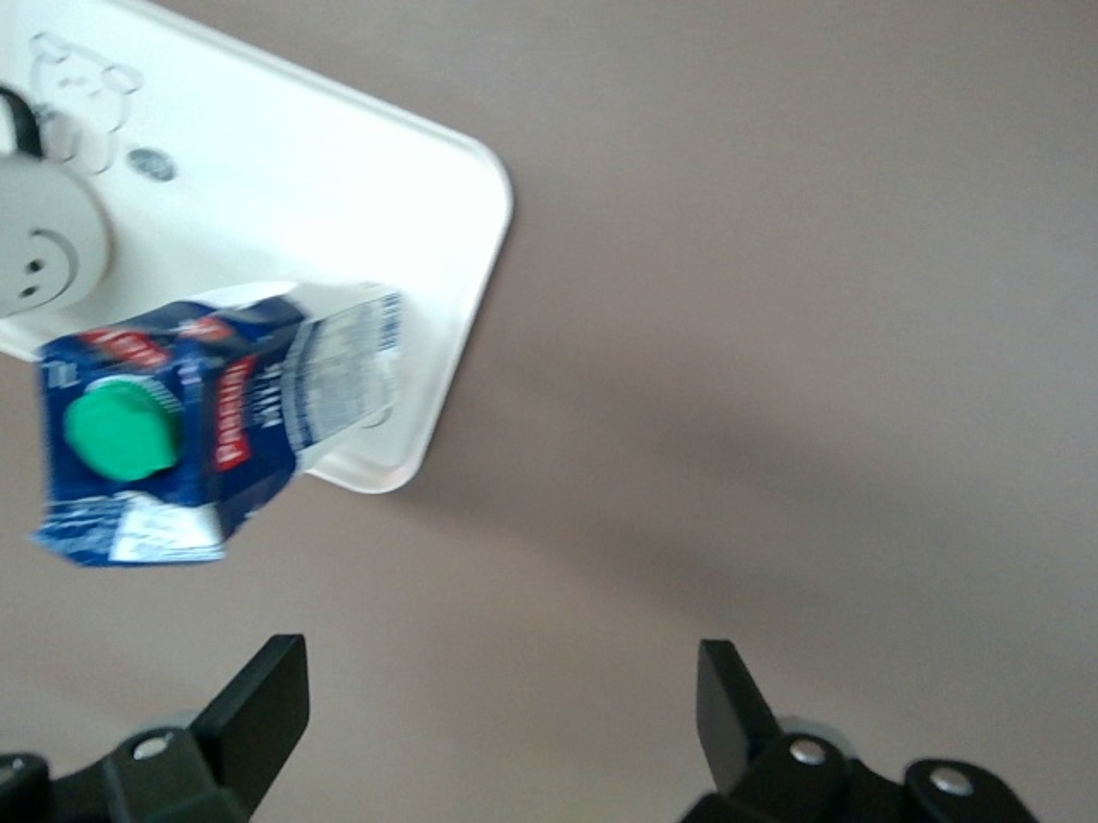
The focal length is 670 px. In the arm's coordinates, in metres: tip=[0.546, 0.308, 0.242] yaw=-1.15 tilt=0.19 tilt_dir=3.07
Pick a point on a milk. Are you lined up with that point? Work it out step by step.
Milk: pixel (206, 426)
Going straight down, the gripper lands at: (568, 398)
Gap right in the picture ≈ -0.110 m
Gap up in the picture ≈ 0.038 m (measured parallel to the ground, though from here the point appears below the landing spot)
Picture right, in the arm's axes = (cos(yaw), sin(yaw)) = (cos(-1.15), sin(-1.15)) = (0.408, -0.913)
Picture up, in the arm's axes = (-sin(yaw), cos(yaw)) = (0.913, 0.408)
Move = gap right · picture right + gap up · picture up = -0.110 · (0.408, -0.913) + 0.038 · (0.913, 0.408) = (-0.010, 0.116) m
Target = tip + move = (0.546, 0.308) + (-0.010, 0.116) = (0.536, 0.424) m
Length of the move = √((-0.010)² + 0.116²) = 0.116 m
Lined up (within 0.02 m)? 0.116 ≥ 0.02, so no
